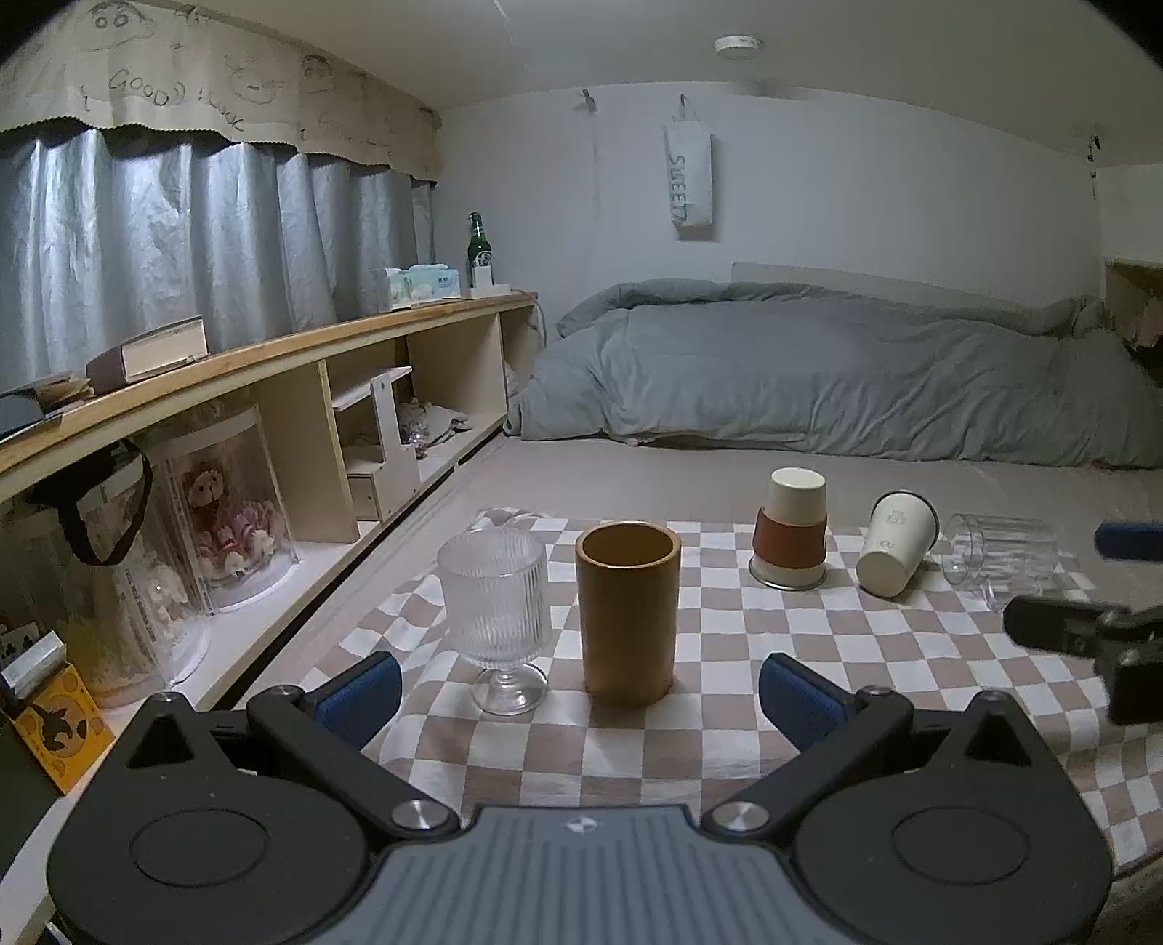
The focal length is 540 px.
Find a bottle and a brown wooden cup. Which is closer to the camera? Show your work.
Bottle: pixel (478, 244), depth ≈ 137.8 cm
Brown wooden cup: pixel (648, 565), depth ≈ 33.3 cm
Comparison: 33.3 < 137.8
Closer to the camera: brown wooden cup
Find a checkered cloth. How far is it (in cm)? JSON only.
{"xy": [935, 644], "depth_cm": 40.8}
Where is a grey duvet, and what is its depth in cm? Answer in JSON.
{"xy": [809, 368], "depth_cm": 111.9}
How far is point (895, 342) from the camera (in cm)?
115.8
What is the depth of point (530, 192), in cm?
133.8
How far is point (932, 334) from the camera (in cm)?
115.2
